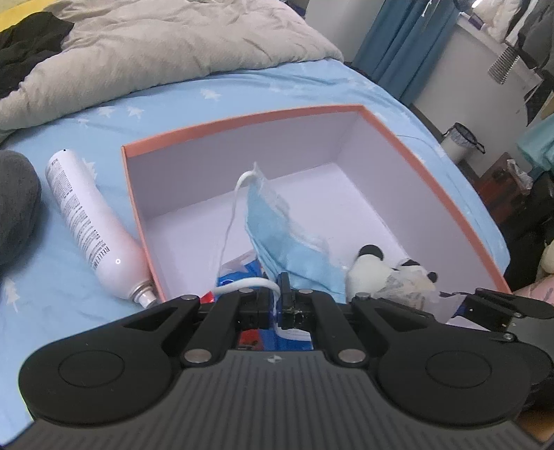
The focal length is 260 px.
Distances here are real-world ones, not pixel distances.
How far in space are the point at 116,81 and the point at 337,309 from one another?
0.459m

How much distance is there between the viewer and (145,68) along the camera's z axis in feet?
1.123

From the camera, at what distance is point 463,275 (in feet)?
0.843

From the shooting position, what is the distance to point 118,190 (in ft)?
0.933

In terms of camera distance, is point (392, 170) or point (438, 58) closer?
point (392, 170)

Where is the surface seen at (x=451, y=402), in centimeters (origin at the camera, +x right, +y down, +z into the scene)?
(3.7, 3.9, 3.7)

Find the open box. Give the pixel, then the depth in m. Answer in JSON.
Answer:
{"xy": [416, 190], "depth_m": 0.290}

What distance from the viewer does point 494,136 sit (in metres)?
1.327

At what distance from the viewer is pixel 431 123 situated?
1753 millimetres

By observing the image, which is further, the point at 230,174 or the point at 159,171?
the point at 230,174

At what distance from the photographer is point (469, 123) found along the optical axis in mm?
1465

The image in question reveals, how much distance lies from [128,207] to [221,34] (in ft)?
1.351

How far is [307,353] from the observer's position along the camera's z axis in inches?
2.44

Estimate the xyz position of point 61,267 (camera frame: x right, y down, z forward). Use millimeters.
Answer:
(-243, 50, 218)

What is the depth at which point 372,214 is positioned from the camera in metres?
0.360

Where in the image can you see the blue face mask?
(276, 229)

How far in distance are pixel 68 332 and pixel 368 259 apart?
1.115 ft

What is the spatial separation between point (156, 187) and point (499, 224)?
1632 millimetres

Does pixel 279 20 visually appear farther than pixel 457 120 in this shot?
No
